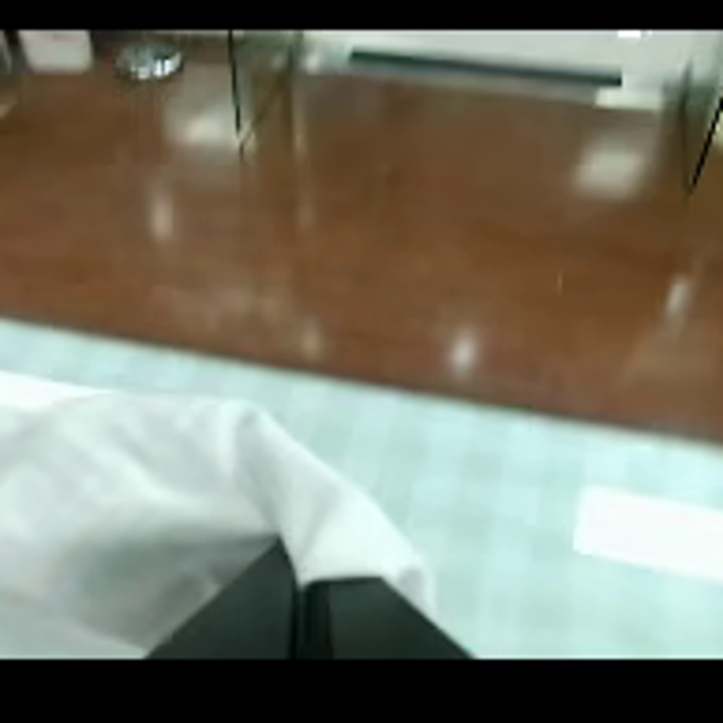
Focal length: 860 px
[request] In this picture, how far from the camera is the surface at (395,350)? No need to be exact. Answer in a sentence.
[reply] Measured from the camera, the surface at (395,350) is 968 mm away.
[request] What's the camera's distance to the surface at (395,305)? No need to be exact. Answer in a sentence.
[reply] Along the camera's viewing axis, the surface at (395,305) is 1022 mm out.
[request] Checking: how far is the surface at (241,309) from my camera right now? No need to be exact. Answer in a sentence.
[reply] The camera is separated from the surface at (241,309) by 1012 mm.
